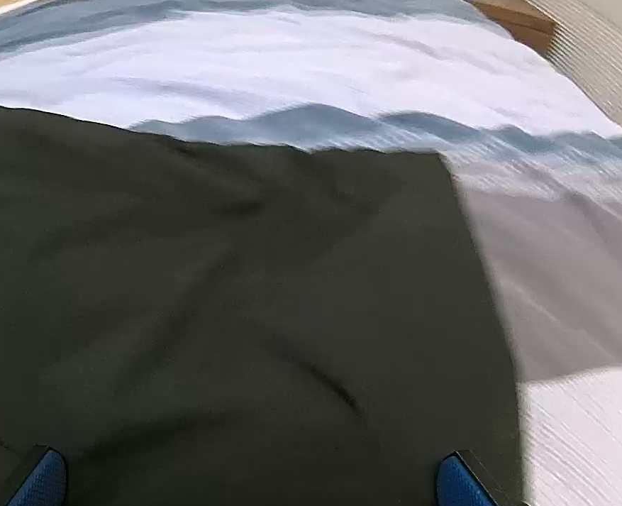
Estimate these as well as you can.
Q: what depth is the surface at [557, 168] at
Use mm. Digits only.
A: 378
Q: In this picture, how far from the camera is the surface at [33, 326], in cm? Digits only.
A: 11.5
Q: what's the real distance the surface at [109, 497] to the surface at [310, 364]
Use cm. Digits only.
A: 6.7
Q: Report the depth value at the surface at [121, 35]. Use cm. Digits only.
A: 46.8
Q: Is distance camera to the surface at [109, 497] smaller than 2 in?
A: no
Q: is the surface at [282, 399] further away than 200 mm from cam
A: no
